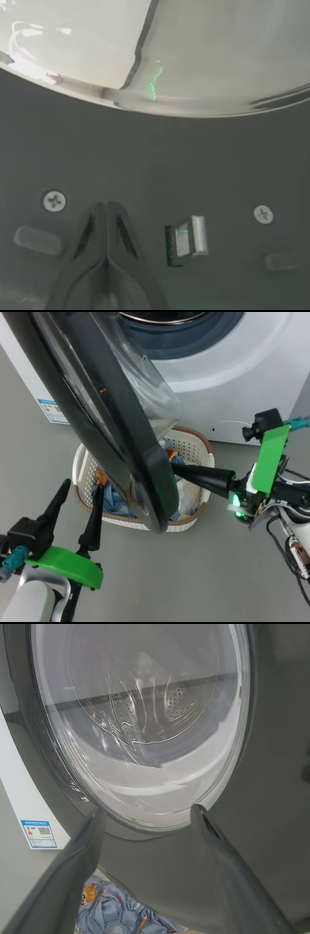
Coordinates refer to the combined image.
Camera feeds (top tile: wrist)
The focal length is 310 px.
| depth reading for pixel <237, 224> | 13 cm. |
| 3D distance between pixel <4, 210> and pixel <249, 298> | 9 cm. |
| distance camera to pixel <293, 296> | 12 cm. |
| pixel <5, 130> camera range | 11 cm. |
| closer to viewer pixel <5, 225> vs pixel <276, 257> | Pixel <5, 225>. |
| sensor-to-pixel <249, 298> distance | 12 cm. |
